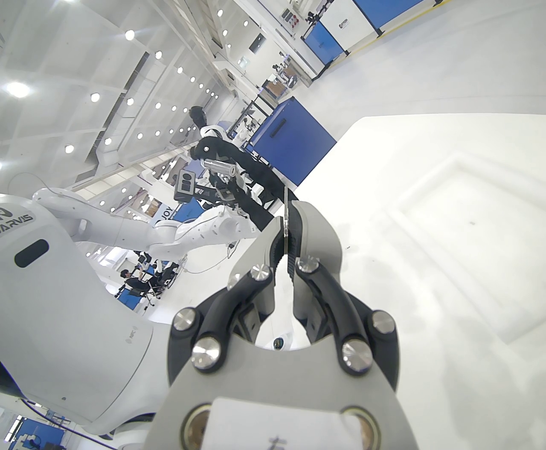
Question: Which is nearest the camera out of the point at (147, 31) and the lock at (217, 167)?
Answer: lock at (217, 167)

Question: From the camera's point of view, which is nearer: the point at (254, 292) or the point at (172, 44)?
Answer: point at (254, 292)

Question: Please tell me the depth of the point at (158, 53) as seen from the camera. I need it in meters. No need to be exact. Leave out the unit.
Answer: 4.3

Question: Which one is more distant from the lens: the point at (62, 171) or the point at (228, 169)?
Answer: point at (62, 171)

